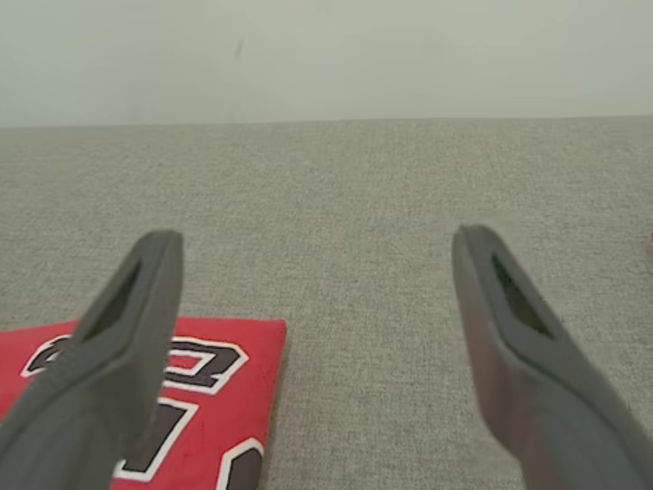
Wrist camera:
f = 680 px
Comparing the surface at (96,36) and the surface at (36,281), the more distant object is the surface at (96,36).
The camera sees the surface at (359,126) at a depth of 46.0 cm.
Looking at the surface at (276,363) and the surface at (559,402), the one further back is the surface at (276,363).
The surface at (276,363) lies at a distance from the surface at (302,328) of about 3.4 cm.
Relative to the camera, the surface at (302,328) sits at a depth of 27.8 cm.
The distance from the camera to the surface at (332,409) is 24.4 cm.
